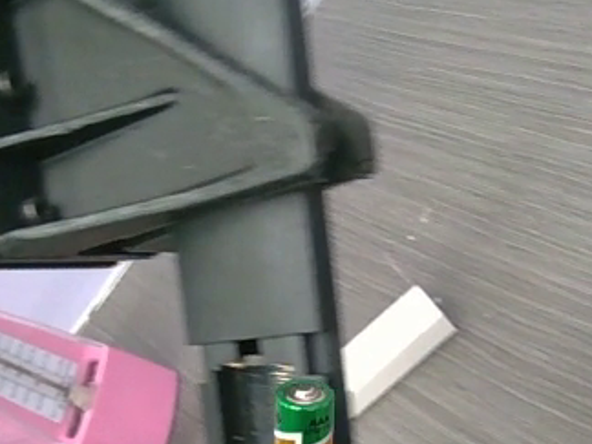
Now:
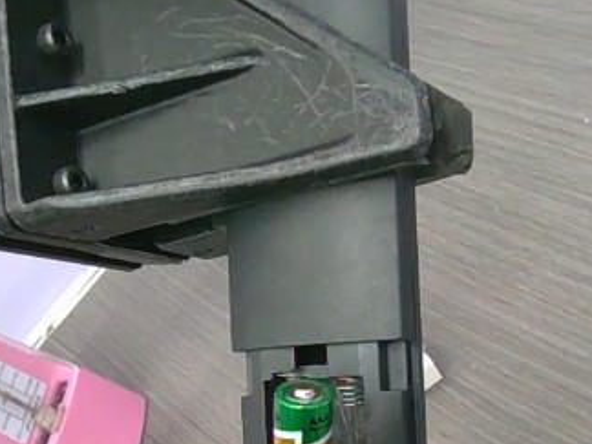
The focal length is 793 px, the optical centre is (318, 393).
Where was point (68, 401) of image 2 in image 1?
[99, 379]
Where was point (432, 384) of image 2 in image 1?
[447, 339]
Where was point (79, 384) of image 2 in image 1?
[109, 363]
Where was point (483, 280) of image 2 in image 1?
[495, 228]
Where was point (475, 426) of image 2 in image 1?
[490, 376]
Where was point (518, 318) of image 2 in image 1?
[530, 264]
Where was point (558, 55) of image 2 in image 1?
out of view
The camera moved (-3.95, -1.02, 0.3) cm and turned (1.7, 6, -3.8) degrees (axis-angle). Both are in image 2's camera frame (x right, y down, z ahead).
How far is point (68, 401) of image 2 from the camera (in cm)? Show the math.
In image 1: (99, 379)
Lens distortion: small
With the camera's turn undone = (99, 379) rotated by (-1.7, -6, 3.8) degrees = (7, 385)
Shift in x = 7 - 68 = -61 px
Pixels from centre = 7 - 318 = -311 px
Depth = (focal length * move right - pixels from centre * move ahead) / shift = (793 * (-3.95) - (-311) * 0.3) / (-61) = (-3132.35 - (-93.3)) / (-61) = -3039.05 / (-61) = 49.8 cm
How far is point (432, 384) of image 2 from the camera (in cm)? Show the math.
In image 1: (447, 339)
Lens distortion: small
With the camera's turn undone = (447, 339) rotated by (-1.7, -6, 3.8) degrees = (365, 369)
Shift in x = 365 - 432 = -67 px
Pixels from centre = 365 - 318 = 47 px
Depth = (focal length * move right - pixels from centre * move ahead) / shift = (793 * (-3.95) - 47 * 0.3) / (-67) = (-3132.35 - 14.1) / (-67) = -3146.45 / (-67) = 47.0 cm
